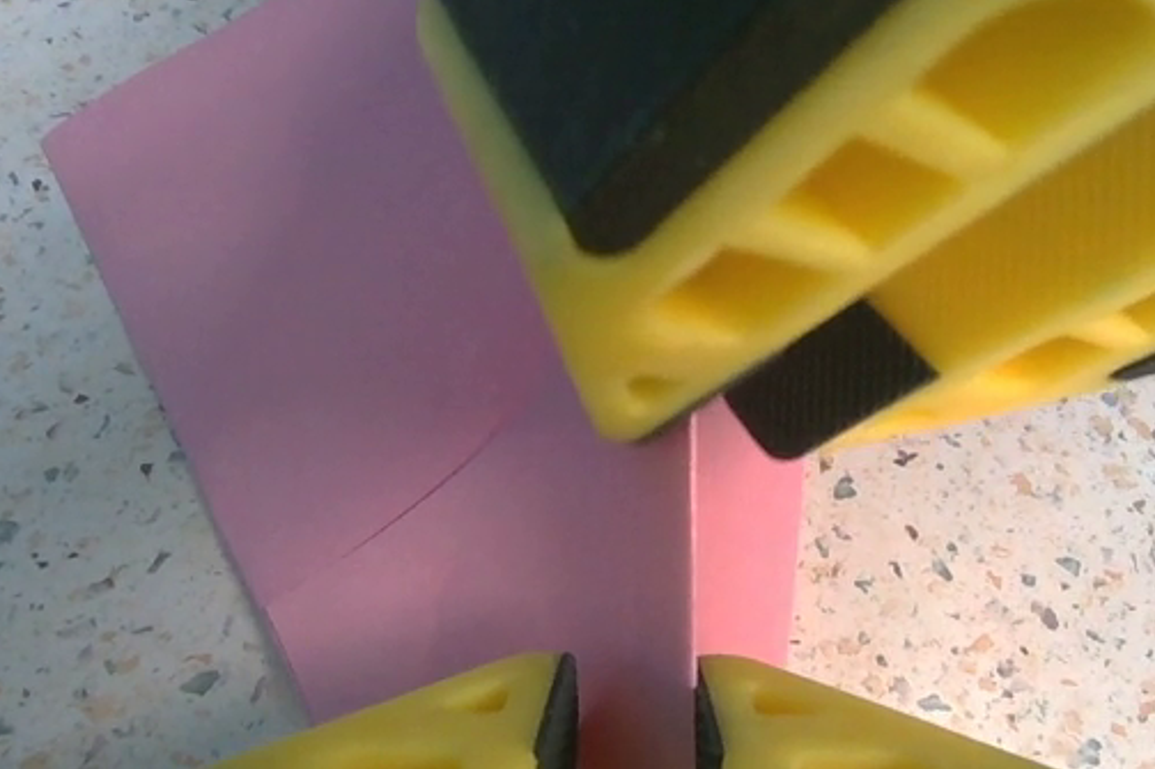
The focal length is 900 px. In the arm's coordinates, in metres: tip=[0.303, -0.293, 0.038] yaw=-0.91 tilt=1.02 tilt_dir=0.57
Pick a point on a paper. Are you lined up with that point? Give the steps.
Paper: pixel (343, 283)
Spot straight below the gripper: (622, 712)
Error right in the picture ≈ -0.043 m
Error up in the picture ≈ 0.068 m
Picture right, in the arm's axes = (cos(yaw), sin(yaw)) = (cos(-0.91), sin(-0.91)) = (0.614, -0.790)
Picture up, in the arm's axes = (-sin(yaw), cos(yaw)) = (0.790, 0.614)
Move = error right × picture right + error up × picture up = -0.043 × (0.614, -0.790) + 0.068 × (0.790, 0.614) = (0.027, 0.076) m
New position = tip + move = (0.303, -0.293) + (0.027, 0.076) = (0.330, -0.217) m
Distance to move = √(0.027² + 0.076²) = 0.081 m
Lined up (within 0.02 m)? 0.081 ≥ 0.02, so no
